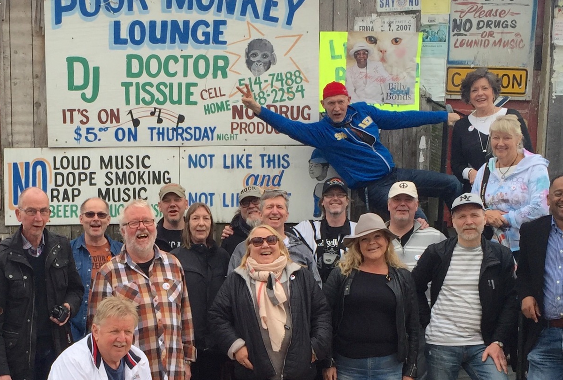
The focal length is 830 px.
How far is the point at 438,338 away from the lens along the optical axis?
567cm

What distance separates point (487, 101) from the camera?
6849 millimetres

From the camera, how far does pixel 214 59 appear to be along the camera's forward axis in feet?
24.3

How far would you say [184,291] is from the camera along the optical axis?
17.0 ft

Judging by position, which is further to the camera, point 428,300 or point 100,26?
point 100,26

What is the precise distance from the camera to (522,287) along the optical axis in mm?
5543

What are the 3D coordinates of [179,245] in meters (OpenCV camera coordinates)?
(-0.72, 0.40, 5.87)

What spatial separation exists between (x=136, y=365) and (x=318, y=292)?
149cm

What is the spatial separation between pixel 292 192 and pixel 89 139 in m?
1.85

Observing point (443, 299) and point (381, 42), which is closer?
point (443, 299)

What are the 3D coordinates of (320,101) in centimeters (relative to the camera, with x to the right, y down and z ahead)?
(33, -77, 756)

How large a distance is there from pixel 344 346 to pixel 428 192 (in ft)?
7.09

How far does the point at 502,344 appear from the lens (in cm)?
565

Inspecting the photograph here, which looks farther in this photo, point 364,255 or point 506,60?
point 506,60

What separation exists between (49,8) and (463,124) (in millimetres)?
3617

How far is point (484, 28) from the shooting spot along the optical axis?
780 centimetres

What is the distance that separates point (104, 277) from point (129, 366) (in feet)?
2.63

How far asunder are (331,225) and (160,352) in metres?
1.89

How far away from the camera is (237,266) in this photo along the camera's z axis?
5503mm

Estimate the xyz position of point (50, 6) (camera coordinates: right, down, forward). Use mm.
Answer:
(-1994, -1584, 7174)

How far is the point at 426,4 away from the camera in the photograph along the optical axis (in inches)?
304
